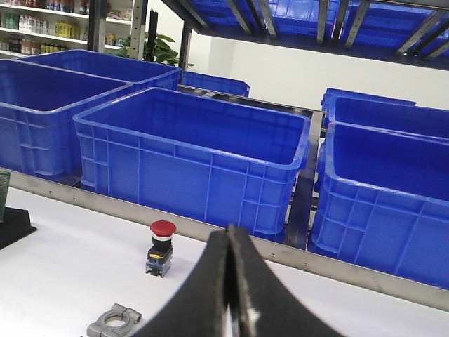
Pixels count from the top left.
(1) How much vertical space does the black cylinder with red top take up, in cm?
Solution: 7.6 cm
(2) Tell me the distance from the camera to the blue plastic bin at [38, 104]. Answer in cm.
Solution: 102.9 cm
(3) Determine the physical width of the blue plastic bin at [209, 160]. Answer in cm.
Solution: 41.0 cm
